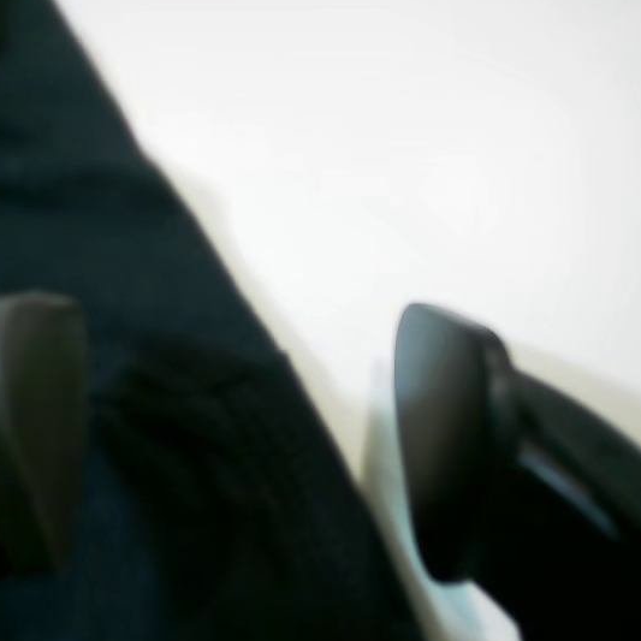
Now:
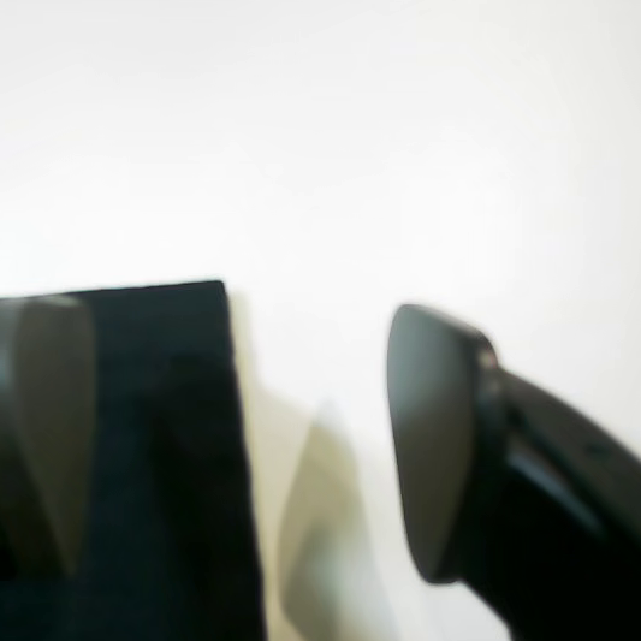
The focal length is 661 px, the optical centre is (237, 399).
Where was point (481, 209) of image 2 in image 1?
[276, 219]
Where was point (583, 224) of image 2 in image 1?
[384, 222]
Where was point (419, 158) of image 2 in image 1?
[210, 172]
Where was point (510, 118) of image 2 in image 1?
[303, 119]
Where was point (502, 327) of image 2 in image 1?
[300, 341]
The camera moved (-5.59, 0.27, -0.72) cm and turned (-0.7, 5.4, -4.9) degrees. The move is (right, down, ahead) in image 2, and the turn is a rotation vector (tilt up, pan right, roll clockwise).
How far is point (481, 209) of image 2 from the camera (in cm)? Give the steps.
In image 1: (276, 219)
Lens distortion: small
Corrected for the turn = (276, 219) rotated by (0.7, -5.4, 4.9) degrees = (229, 212)
Parallax in x = 229 - 481 = -252 px
Pixels from centre = 229 - 237 = -8 px
Depth = (focal length * move right - pixels from centre * move ahead) / parallax = (661 * (-5.59) - (-8) * (-0.72)) / (-252) = (-3694.99 - 5.76) / (-252) = -3700.75 / (-252) = 14.7 cm
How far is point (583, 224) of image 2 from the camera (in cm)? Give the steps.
In image 1: (384, 222)
Lens distortion: small
Corrected for the turn = (384, 222) rotated by (0.7, -5.4, 4.9) degrees = (335, 227)
Parallax in x = 335 - 583 = -248 px
Pixels from centre = 335 - 237 = 98 px
Depth = (focal length * move right - pixels from centre * move ahead) / parallax = (661 * (-5.59) - 98 * (-0.72)) / (-248) = (-3694.99 - (-70.56)) / (-248) = -3624.43 / (-248) = 14.6 cm
